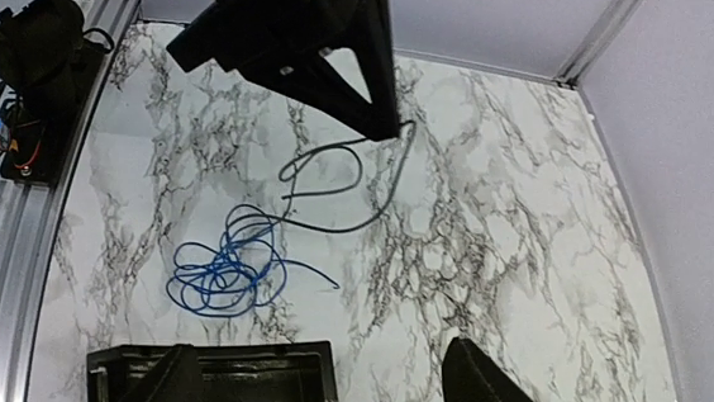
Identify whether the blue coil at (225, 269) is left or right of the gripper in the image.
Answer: Left
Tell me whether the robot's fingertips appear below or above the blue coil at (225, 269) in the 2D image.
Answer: Below
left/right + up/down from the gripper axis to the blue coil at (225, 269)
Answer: Left 8.3 cm, down 17.3 cm
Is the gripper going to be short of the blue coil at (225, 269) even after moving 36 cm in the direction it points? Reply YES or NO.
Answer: NO
